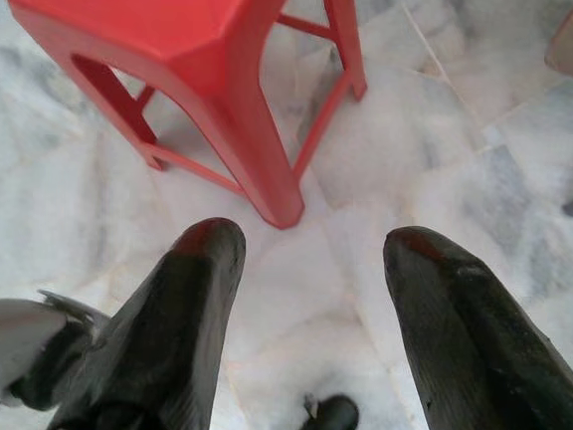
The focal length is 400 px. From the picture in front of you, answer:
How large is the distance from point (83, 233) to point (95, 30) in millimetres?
565

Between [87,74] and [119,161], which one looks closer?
[87,74]

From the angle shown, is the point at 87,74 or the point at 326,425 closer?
the point at 87,74

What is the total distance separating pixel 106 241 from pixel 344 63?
57.2 cm

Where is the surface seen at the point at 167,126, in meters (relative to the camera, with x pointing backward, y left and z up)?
(-0.844, 0.252, 0.186)

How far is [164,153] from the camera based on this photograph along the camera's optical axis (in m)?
0.685

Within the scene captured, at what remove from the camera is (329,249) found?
730 mm

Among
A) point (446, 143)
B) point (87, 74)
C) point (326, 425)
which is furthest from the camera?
point (446, 143)

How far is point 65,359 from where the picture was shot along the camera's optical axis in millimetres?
357

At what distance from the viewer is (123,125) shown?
63.8cm

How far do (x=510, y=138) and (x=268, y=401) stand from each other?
646 millimetres

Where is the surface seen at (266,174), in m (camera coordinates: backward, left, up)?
(-0.553, 0.029, 0.056)

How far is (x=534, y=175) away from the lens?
707 mm

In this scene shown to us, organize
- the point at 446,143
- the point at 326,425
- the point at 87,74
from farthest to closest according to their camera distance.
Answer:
the point at 446,143 → the point at 326,425 → the point at 87,74

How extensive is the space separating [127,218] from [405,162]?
0.559 m

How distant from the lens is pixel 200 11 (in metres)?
0.347

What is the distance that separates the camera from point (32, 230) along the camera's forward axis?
848 mm

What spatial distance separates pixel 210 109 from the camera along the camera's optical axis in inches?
15.41

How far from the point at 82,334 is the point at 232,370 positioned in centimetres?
38.1

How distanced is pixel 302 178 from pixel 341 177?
2.92 inches

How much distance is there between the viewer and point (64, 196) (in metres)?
0.852

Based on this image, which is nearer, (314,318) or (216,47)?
(216,47)

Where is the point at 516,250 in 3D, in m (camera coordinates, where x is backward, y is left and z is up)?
(-0.681, -0.397, -0.061)
